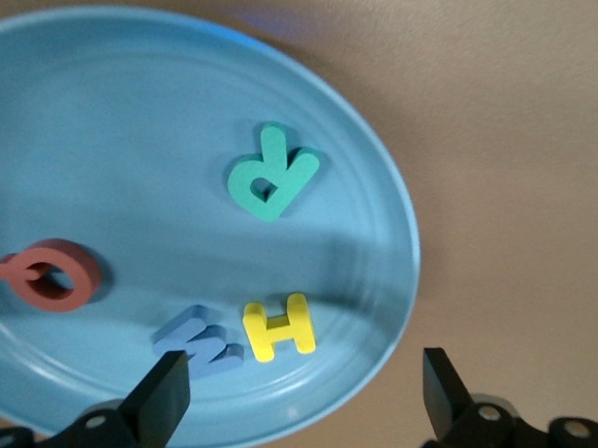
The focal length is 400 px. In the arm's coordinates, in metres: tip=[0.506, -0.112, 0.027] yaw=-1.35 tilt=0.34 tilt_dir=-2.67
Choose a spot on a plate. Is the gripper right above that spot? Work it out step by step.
Plate: pixel (124, 115)
Spot straight below the gripper: (304, 319)
Gap right in the image ~ -0.060 m
Gap up in the image ~ 0.094 m
Image right, in the arm's axes = (cos(yaw), sin(yaw)) = (cos(-1.35), sin(-1.35)) = (0.219, -0.976)
Image up, in the arm's axes = (-sin(yaw), cos(yaw)) = (0.976, 0.219)
Move = gap right * image right + gap up * image up = -0.060 * (0.219, -0.976) + 0.094 * (0.976, 0.219) = (0.079, 0.079) m
Target = tip + move = (0.506, -0.112) + (0.079, 0.079) = (0.585, -0.033) m
Length of the move = sqrt(0.079**2 + 0.079**2) = 0.112 m
Lined up (within 0.02 m)? 0.112 >= 0.02, so no
